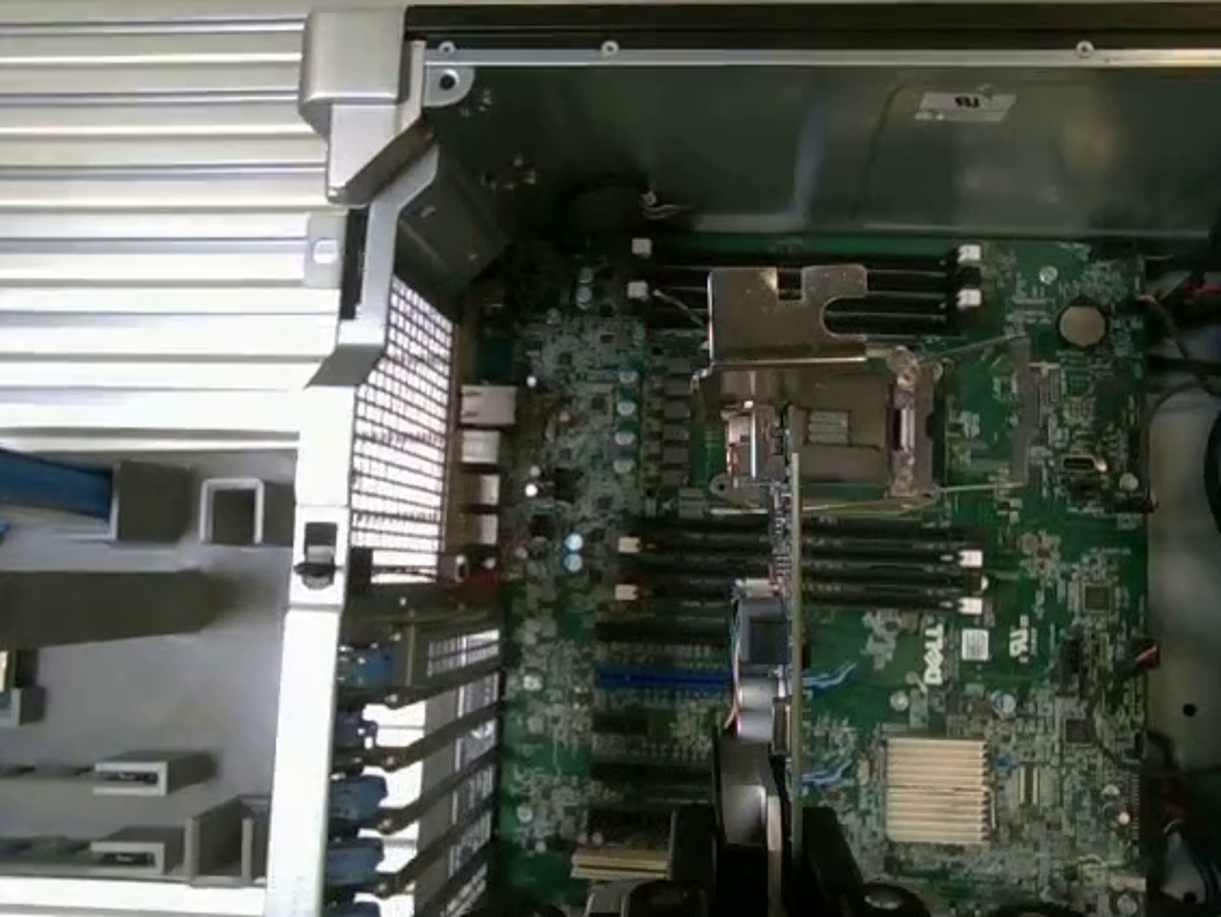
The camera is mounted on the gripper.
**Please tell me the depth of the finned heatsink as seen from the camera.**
around 36.9 cm

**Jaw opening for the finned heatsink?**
around 4.6 cm

